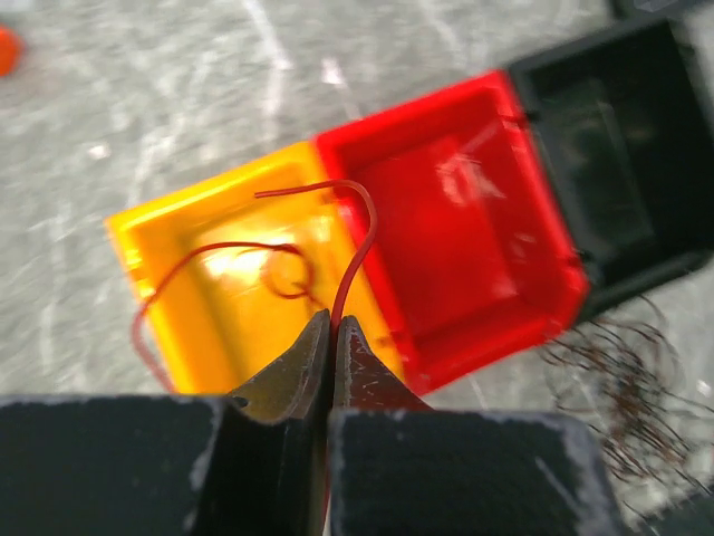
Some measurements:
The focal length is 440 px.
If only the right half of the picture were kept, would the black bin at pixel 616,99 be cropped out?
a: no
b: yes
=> a
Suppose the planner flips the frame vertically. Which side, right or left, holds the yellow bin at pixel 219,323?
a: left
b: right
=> a
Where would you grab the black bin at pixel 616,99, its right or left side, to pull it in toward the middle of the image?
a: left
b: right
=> a
